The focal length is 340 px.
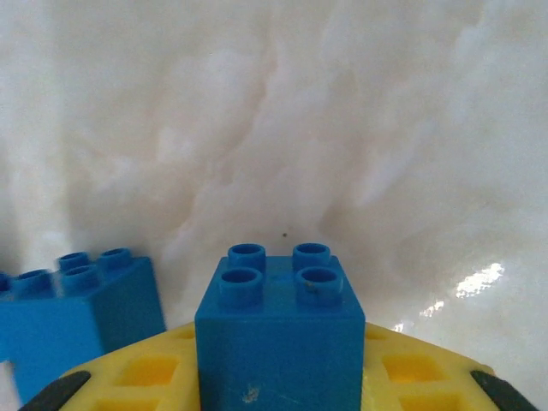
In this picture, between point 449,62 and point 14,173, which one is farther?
point 14,173

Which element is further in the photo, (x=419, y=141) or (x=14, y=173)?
(x=14, y=173)

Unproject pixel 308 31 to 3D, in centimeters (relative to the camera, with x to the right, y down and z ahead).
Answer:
(1.0, -5.0, 9.4)

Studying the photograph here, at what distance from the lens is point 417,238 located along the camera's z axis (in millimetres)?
100

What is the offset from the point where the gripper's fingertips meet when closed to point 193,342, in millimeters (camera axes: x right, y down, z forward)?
(-19, -5, -17)

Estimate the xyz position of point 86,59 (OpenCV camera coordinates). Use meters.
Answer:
(-0.060, -0.047, 0.106)

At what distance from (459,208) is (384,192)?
0.071 feet

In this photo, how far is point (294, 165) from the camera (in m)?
0.10

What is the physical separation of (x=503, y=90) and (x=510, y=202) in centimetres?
3.1

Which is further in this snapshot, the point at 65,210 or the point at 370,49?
the point at 65,210

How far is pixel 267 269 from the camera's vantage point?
0.296 ft

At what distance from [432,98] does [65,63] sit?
0.370ft

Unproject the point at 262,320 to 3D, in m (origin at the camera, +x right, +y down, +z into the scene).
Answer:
(-0.002, 0.021, 0.064)

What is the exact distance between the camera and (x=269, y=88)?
98 millimetres

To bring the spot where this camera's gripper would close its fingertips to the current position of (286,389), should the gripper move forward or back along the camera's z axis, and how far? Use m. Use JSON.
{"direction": "back", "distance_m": 0.026}

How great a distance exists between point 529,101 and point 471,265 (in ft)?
0.16

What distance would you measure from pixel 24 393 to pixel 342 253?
0.10m

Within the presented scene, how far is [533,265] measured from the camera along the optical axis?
0.316ft

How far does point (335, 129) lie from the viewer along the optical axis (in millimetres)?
98

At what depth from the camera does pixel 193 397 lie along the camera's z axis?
2.59 inches

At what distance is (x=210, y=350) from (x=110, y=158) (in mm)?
76

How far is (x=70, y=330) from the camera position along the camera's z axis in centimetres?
8.8

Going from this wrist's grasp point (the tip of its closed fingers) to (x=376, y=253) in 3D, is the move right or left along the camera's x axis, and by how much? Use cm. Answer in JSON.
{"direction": "right", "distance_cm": 3.1}

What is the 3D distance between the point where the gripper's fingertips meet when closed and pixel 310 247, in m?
0.03

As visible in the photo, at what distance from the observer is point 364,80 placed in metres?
0.09
